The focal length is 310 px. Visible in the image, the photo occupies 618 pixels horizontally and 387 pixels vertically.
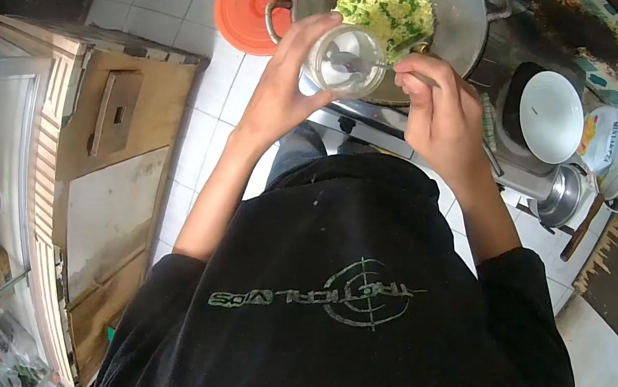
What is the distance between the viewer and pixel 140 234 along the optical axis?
1.290 meters

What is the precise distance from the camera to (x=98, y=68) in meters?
0.610

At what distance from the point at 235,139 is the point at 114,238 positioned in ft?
3.384

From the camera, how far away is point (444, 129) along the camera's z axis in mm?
206

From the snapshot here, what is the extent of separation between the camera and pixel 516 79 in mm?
591

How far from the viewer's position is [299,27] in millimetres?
272

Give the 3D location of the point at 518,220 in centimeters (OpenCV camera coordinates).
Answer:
(122.8, 16.9, 149.8)

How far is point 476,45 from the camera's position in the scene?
46.9cm

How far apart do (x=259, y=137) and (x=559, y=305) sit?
2.055 m

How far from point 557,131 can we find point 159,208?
1.593m

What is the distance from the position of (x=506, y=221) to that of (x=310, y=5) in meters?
0.476

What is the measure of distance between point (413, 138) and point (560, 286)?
1956 millimetres

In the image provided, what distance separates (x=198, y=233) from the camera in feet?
1.190

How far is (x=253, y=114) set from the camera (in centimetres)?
31.8

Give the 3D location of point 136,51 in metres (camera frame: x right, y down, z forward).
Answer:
(-0.515, -0.414, 0.737)

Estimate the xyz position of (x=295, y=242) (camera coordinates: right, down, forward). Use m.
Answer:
(-0.014, 0.050, 0.313)

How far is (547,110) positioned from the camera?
0.546 m

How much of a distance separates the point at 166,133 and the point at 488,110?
1.138 m
